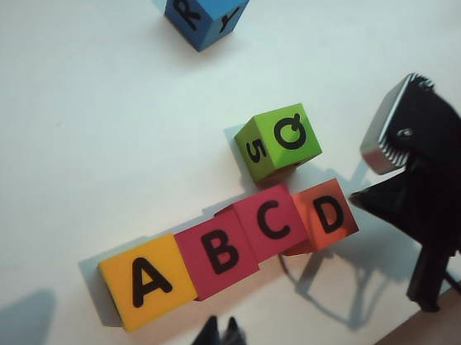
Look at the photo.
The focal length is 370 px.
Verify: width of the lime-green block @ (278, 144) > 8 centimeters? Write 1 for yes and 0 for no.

0

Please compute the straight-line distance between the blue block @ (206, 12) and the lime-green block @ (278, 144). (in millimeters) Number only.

128

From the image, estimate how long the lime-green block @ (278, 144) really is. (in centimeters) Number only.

7.0

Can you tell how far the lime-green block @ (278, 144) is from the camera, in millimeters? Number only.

318

